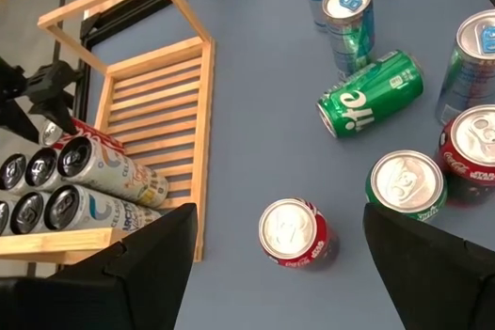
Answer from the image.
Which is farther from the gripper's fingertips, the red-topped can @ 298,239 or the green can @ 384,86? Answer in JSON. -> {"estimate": "green can"}
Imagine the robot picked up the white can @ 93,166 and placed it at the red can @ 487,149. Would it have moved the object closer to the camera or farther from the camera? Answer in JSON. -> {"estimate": "closer"}
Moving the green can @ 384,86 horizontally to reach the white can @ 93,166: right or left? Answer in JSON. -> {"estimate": "left"}
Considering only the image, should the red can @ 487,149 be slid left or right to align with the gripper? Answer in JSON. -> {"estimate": "left"}
